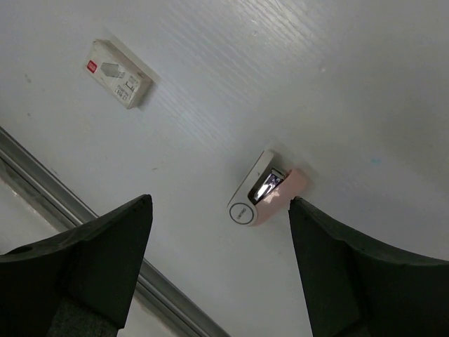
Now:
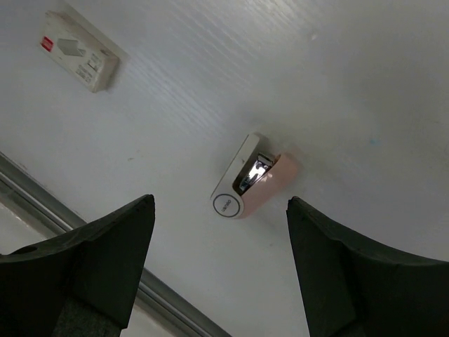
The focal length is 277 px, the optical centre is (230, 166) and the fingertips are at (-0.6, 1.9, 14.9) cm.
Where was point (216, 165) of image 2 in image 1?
[233, 177]
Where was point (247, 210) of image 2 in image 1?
[260, 219]
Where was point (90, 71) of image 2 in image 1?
[126, 91]
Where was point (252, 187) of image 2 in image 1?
[266, 198]
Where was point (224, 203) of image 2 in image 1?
[240, 212]
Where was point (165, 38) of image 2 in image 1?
[194, 65]
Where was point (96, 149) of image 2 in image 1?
[124, 159]
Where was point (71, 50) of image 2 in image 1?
[112, 72]
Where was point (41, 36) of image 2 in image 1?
[87, 60]
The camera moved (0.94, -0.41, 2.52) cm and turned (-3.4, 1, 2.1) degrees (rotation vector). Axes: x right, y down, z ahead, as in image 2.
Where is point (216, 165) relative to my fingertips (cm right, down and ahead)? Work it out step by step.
Same point in image 1: (233, 177)
Lens distortion: small
With the camera's turn undone = (233, 177) rotated by (3.4, -1, -2.1) degrees = (228, 161)
Parallax in x = 228 - 216 = 12 px
Pixels from centre = 228 - 230 = -2 px
Depth = (focal length · move right - pixels from centre · move ahead) / parallax = (277 · 0.94 - (-2) · 2.52) / 12 = (260.38 - (-5.04)) / 12 = 265.42 / 12 = 22.1 cm
Right of the camera = (x - centre x) · depth / focal length = (216 - 230) · 22.1 / 277 = -1.1 cm
Down from the camera = (y - centre y) · depth / focal length = (165 - 166) · 22.1 / 277 = -0.1 cm
Offset = (right, down, depth) - fingertips = (-1.1, -0.1, 22.1) - (-0.6, 1.9, 14.9) = (-0.5, -2.0, 7.2) cm
Between the fingers? no
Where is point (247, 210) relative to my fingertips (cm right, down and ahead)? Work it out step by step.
Same point in image 1: (260, 219)
Lens distortion: small
With the camera's turn undone = (260, 219) rotated by (3.4, -1, -2.1) degrees = (256, 201)
Parallax in x = 256 - 247 = 9 px, too small to triangulate
Estimated depth ≈ 20.6 cm
Right of the camera = (x - centre x) · depth / focal length = (247 - 230) · 20.6 / 277 = 1.3 cm
Down from the camera = (y - centre y) · depth / focal length = (210 - 166) · 20.6 / 277 = 3.3 cm
Offset = (right, down, depth) - fingertips = (1.3, 3.3, 20.6) - (-0.6, 1.9, 14.9) = (1.9, 1.4, 5.7) cm
Between the fingers? no
